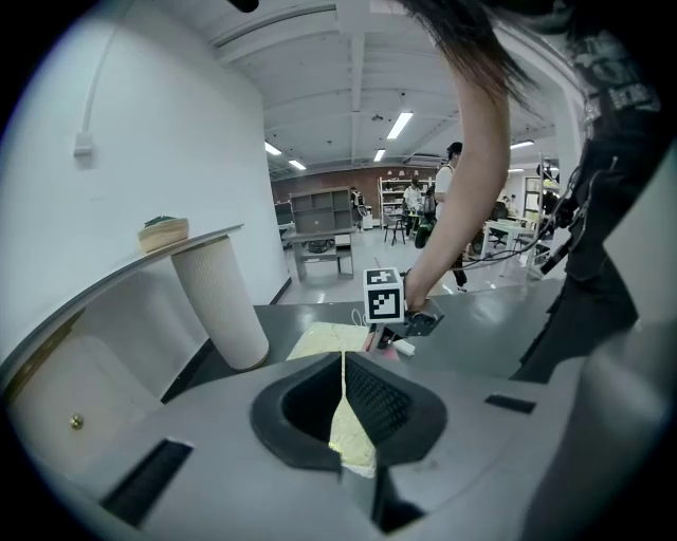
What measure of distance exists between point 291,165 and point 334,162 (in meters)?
1.416

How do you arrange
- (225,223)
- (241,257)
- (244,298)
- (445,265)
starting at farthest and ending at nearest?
(241,257)
(225,223)
(244,298)
(445,265)

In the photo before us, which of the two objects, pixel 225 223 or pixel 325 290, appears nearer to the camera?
pixel 225 223

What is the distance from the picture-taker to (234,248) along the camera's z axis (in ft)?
4.234

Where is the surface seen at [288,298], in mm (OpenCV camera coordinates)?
(-668, 341, 2032)

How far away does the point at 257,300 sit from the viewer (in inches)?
62.51

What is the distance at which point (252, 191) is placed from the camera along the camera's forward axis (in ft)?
5.089

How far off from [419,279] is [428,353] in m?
0.801

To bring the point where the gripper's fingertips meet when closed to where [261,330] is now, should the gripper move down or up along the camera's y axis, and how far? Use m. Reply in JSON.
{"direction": "down", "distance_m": 0.301}

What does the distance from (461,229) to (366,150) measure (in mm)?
5449

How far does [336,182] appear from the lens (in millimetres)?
4752

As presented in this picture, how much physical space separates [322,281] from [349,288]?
488 mm

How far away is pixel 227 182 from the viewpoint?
1.167 m

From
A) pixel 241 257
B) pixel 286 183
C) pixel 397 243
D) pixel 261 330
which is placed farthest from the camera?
pixel 286 183

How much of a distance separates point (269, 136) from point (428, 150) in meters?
4.687

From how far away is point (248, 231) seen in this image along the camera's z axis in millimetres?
1499

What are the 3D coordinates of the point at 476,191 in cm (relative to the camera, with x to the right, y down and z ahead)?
(18.8, -11.1, 16.4)

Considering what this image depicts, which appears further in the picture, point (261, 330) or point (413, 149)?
point (413, 149)

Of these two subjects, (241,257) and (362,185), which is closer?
(241,257)

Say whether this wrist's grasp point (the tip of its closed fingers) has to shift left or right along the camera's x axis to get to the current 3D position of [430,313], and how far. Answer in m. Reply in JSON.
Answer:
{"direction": "right", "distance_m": 0.165}

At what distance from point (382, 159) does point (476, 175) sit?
592.0 cm

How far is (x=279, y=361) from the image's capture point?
83.9 cm

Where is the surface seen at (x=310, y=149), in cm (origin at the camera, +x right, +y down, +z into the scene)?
(-80.7, -348.9, 381.5)

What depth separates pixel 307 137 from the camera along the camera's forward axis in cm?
314.4

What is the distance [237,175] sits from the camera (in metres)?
1.284

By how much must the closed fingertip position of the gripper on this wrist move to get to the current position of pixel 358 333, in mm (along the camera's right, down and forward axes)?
(46, 121, 330)

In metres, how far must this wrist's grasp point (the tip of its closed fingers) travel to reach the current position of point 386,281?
0.165
